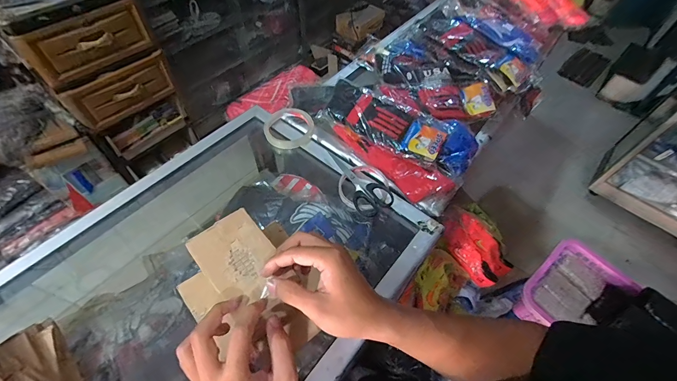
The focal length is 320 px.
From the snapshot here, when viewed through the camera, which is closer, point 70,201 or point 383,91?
point 383,91

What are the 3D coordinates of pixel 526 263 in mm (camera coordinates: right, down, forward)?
(916, 352, 1523)

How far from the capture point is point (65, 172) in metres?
1.36

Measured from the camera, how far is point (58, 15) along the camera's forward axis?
107.0cm

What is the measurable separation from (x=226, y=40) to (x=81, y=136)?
93.6cm

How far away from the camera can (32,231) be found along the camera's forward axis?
146.1cm

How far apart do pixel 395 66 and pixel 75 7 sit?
115.1 cm

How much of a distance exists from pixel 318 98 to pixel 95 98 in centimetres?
112.7

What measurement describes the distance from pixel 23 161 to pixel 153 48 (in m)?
0.66

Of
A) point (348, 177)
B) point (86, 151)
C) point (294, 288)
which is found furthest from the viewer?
point (86, 151)

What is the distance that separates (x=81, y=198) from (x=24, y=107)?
44.3cm

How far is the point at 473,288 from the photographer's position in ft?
4.10

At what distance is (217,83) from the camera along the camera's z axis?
1.99 m

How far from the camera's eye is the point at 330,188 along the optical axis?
65.7 centimetres

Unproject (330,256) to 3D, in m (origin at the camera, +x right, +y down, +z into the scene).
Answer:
(-0.009, 0.070, 0.335)

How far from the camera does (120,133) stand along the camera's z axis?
1446 mm

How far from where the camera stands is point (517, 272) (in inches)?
61.32

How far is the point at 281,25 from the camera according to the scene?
81.39 inches

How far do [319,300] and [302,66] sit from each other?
7.105 ft

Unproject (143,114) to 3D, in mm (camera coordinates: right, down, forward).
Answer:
(-936, -365, 1532)

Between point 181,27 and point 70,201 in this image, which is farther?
point 181,27

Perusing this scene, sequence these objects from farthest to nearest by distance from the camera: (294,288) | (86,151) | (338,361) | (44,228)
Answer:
(44,228) > (86,151) > (338,361) > (294,288)

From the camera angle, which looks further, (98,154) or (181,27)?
(181,27)
